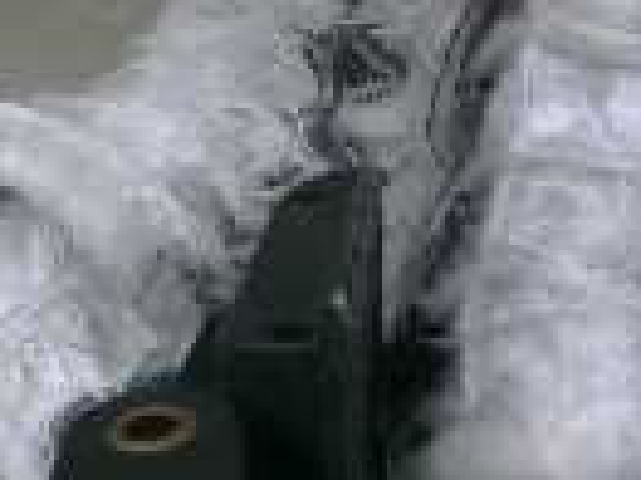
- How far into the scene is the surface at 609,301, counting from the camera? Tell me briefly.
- The camera is separated from the surface at 609,301 by 8.6 centimetres.
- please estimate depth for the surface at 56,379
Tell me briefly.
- The surface at 56,379 appears at a camera distance of 9.4 centimetres.
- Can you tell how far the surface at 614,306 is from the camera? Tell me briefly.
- The depth of the surface at 614,306 is 8.6 centimetres.
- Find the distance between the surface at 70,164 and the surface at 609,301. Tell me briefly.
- distance from the surface at 70,164 to the surface at 609,301 is roughly 4.9 centimetres
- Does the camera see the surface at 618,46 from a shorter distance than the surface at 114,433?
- No.
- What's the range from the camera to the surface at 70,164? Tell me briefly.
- The surface at 70,164 lies at roughly 9.9 centimetres from the camera.
